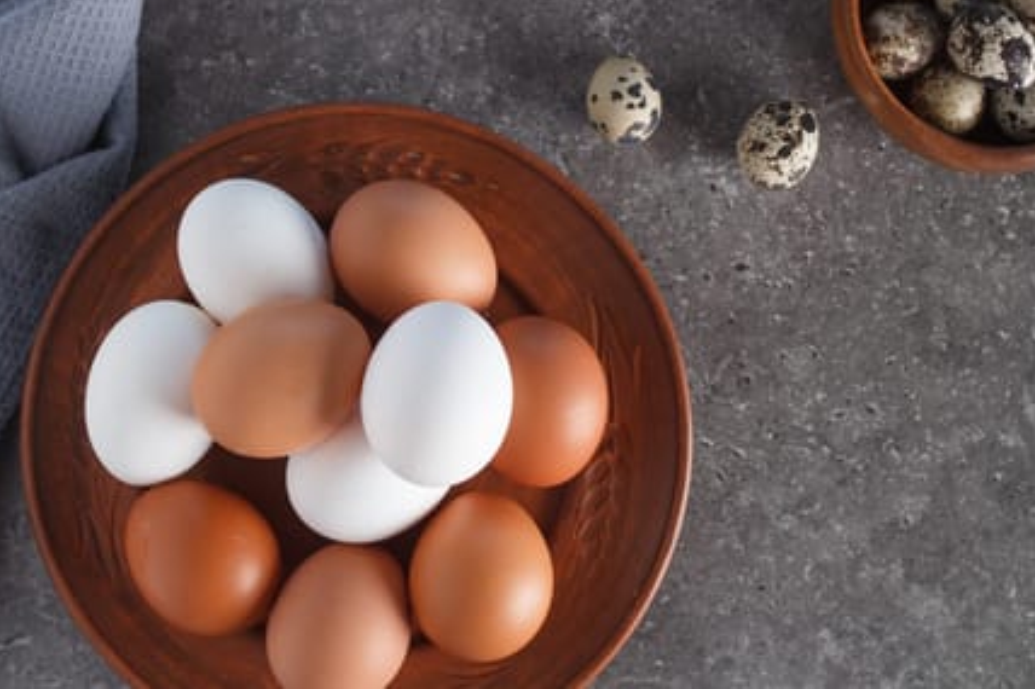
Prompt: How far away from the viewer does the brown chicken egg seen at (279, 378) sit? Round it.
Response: Looks like 60 cm.

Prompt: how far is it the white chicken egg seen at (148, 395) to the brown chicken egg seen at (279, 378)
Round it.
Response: That's roughly 5 cm.

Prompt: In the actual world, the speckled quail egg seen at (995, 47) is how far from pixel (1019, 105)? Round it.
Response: My estimate is 3 cm.

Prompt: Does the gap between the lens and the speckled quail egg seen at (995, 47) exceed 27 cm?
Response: yes

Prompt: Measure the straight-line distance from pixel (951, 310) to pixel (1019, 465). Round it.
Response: 6 cm or so.

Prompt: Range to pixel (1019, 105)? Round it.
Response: It's roughly 68 cm from the lens.

